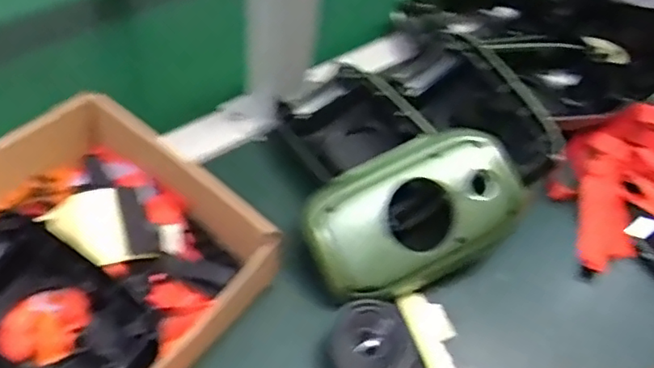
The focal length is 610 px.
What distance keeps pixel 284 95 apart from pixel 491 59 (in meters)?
0.182

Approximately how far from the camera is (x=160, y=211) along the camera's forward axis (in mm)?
458

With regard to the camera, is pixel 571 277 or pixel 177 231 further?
pixel 571 277

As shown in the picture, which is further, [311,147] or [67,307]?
[311,147]

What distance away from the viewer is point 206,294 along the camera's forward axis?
42.7 centimetres

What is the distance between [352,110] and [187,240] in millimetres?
174

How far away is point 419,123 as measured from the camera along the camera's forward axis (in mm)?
509

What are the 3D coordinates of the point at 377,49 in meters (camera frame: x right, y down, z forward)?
(0.052, -0.141, 0.631)

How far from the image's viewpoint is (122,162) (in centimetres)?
48.7

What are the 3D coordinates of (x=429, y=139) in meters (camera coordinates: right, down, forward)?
(0.076, -0.033, 0.455)

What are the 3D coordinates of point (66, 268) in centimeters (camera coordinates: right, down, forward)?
(-17.1, 5.5, 39.6)

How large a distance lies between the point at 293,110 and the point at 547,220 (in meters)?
0.236

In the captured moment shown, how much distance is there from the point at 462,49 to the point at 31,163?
14.44 inches

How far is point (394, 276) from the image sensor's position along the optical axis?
0.436 metres

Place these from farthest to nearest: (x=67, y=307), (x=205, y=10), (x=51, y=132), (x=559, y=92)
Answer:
(x=205, y=10) > (x=559, y=92) > (x=51, y=132) > (x=67, y=307)

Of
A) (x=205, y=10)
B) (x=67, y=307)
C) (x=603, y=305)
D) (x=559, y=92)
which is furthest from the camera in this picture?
(x=205, y=10)

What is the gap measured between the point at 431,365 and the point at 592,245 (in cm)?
17.3

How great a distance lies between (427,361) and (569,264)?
15.9cm

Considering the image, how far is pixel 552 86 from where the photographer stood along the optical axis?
589 millimetres

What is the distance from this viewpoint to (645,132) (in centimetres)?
53.5

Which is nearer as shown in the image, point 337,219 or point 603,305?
point 337,219

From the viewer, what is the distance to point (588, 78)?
59.0 centimetres

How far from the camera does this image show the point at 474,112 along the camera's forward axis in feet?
1.752
